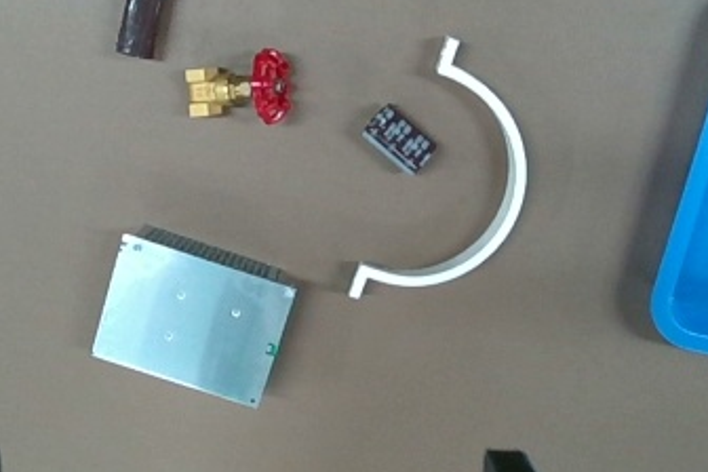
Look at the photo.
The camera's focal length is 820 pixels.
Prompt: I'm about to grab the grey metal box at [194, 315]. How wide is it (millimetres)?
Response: 128 millimetres

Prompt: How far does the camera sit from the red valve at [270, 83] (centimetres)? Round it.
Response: 55 centimetres

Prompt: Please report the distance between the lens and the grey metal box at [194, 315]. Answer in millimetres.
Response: 591 millimetres

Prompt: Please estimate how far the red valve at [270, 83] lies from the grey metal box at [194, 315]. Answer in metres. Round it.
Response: 0.18 metres

